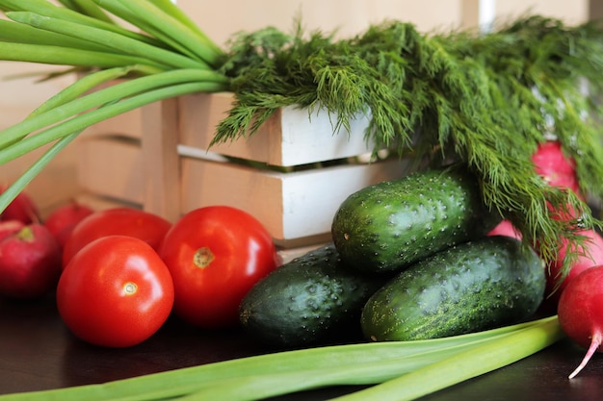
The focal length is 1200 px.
From where the picture was taken, the wooden crate is about 29.1 inches away.
The z-distance from the camera to the green cucumber @ (458, 291) is 24.9 inches.
The additional distance from the camera to the red radish @ (556, 166), beyond the spot at pixel (363, 201), is 5.6 inches.
Measured point to point, the wooden crate @ (222, 180) and the tomato @ (216, 263) are 3.6 inches apart.
From the lens, the tomato @ (216, 263) is about 26.1 inches away.
Relative to the camera, the spot at pixel (353, 64) sits at a depth of 27.0 inches.
In this image, the depth of the spot at pixel (25, 86) is roughly 36.4 inches.
